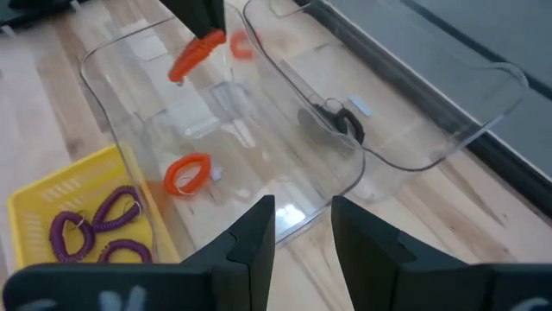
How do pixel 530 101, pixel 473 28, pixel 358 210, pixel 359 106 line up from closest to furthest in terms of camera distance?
pixel 358 210 < pixel 359 106 < pixel 530 101 < pixel 473 28

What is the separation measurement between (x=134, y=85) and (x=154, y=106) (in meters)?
0.053

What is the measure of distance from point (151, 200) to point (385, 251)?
0.763ft

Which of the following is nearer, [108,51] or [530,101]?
[108,51]

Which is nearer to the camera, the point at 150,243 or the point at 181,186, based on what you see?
the point at 150,243

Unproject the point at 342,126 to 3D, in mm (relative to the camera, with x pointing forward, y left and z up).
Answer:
(339, -79, 38)

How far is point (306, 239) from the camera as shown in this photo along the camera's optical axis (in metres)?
0.287

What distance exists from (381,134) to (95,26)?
477mm

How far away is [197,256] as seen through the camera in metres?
0.063

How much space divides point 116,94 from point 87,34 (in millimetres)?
150

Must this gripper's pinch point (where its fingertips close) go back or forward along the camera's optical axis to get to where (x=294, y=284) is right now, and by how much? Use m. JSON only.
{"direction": "forward", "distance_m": 0.158}

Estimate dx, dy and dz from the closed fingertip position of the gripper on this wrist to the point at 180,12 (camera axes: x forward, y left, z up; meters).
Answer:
(0.079, 0.076, 0.117)

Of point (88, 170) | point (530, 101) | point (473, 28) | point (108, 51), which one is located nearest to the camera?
point (88, 170)

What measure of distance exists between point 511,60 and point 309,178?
6.030 feet

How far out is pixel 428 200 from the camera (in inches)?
11.96

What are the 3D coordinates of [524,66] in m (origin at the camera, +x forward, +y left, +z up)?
(1.511, -1.348, 0.500)

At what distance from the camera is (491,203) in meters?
0.300

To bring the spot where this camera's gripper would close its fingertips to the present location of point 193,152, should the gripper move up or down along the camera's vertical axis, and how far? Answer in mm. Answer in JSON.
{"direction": "up", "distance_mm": 25}

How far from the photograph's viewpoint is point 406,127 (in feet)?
1.142

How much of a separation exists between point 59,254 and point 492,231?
42.7 centimetres

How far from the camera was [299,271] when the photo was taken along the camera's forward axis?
27.3 centimetres

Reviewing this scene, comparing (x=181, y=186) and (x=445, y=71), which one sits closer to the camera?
(x=181, y=186)

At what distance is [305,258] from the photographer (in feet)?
0.913

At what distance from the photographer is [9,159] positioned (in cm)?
33.8

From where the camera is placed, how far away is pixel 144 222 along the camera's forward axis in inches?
11.63

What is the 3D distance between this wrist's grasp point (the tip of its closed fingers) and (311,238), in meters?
0.191

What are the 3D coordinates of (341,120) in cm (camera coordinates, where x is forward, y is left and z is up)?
(34.0, -7.7, 4.5)
